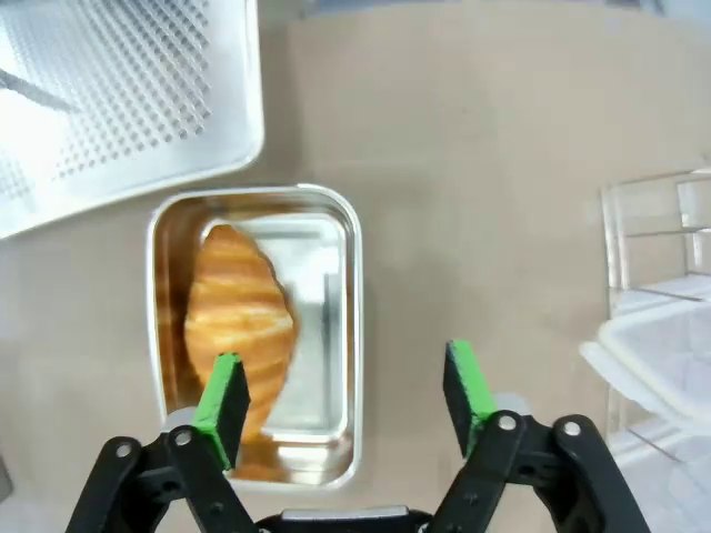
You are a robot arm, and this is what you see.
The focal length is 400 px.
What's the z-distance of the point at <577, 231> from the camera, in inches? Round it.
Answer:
10 in
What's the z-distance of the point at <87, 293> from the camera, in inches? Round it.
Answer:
11 in
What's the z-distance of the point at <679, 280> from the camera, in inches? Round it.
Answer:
10 in
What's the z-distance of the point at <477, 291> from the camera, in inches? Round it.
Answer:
10 in
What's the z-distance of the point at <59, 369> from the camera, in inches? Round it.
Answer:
11 in
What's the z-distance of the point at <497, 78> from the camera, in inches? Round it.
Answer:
10 in
